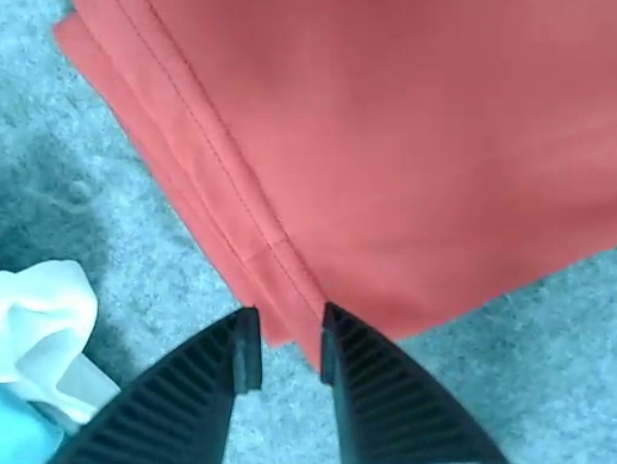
Question: Please tell me the depth of the red shirt near (411, 124) as seen from the camera.
Answer: 17.6 cm

Question: Please tell me the depth of point (355, 390) as seen from the camera.
Answer: 10.2 cm

Question: Please tell me the depth of point (463, 56) as seen from the camera.
Answer: 16.8 cm

Question: Please tell me the depth of the white scrap near (19, 327) as seen from the camera.
Answer: 15.8 cm

Question: Please tell me the depth of point (544, 187) as seen from the camera.
Answer: 19.0 cm

Question: Please tell me the depth of point (479, 258) as seen from the camera.
Answer: 20.0 cm

Question: How far does point (45, 270) sit from the white scrap near (19, 327)?
Answer: 2.0 cm

Question: How far into the scene is point (45, 270), counting from the camera?
Answer: 15.4 cm

